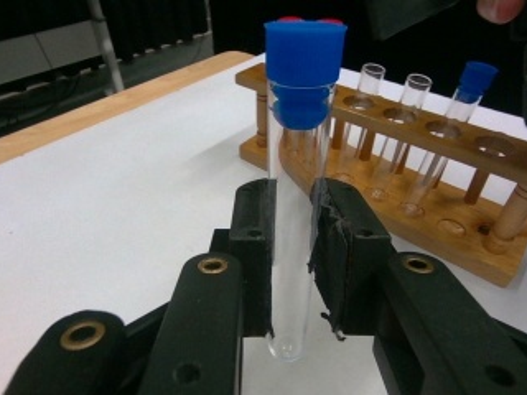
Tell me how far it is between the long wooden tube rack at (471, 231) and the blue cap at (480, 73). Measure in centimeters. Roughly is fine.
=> 11 cm
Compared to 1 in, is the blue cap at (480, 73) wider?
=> no
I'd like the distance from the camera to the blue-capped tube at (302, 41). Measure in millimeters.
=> 58 mm
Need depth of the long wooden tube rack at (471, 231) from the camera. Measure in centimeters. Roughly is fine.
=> 25 cm
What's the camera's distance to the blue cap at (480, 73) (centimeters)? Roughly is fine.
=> 20 cm
